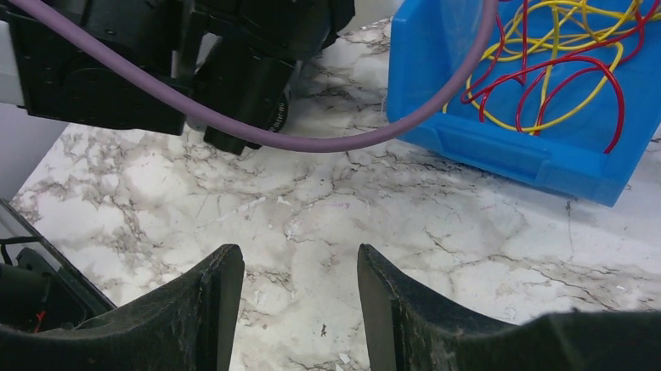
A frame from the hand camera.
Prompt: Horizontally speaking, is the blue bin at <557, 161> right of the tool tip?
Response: yes

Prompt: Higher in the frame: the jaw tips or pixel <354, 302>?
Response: the jaw tips

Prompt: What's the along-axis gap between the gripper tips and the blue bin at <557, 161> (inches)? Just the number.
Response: 3.0

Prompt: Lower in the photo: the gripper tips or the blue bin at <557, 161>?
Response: the gripper tips

